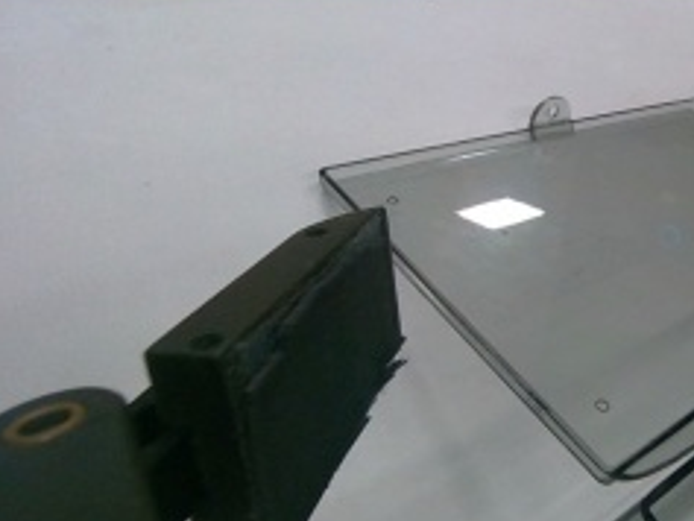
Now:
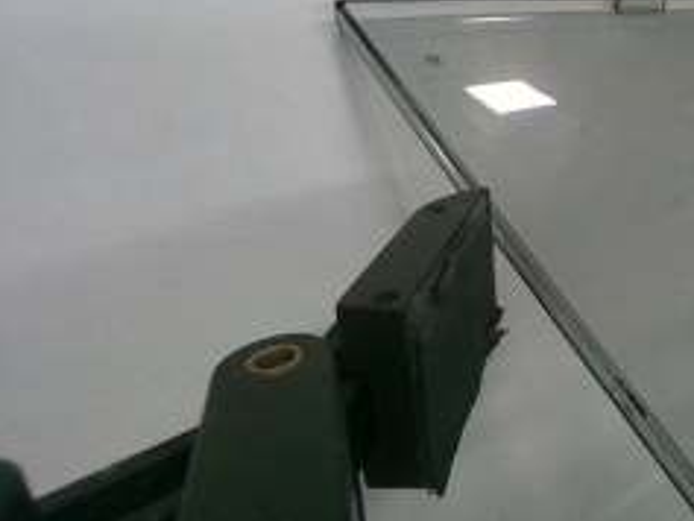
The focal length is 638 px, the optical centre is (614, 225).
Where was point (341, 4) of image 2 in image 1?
[323, 171]
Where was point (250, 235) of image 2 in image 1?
hidden
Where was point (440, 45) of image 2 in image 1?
[397, 188]
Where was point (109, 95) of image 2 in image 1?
[173, 258]
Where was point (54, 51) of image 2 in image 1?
[136, 235]
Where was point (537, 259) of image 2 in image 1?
[485, 330]
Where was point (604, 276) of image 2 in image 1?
[539, 337]
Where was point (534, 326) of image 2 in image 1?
[486, 378]
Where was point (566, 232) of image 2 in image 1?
[506, 309]
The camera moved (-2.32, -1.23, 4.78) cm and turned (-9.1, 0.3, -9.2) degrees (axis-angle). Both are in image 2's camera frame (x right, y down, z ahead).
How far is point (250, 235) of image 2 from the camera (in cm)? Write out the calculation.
Same point in image 1: hidden, so can't triangulate
Depth ≈ 10.6 cm
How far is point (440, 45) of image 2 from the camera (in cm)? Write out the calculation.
Same point in image 1: (397, 188)
Lens distortion: small
With the camera's turn undone = (397, 188) rotated by (9.1, -0.3, 9.2) degrees = (405, 49)
Parallax in x = 405 - 440 = -35 px
Pixels from centre = 405 - 614 = -209 px
Depth = (focal length * move right - pixels from centre * move ahead) / parallax = (638 * (-2.32) - (-209) * 4.78) / (-35) = (-1480.16 - (-999.02)) / (-35) = -481.14 / (-35) = 13.7 cm
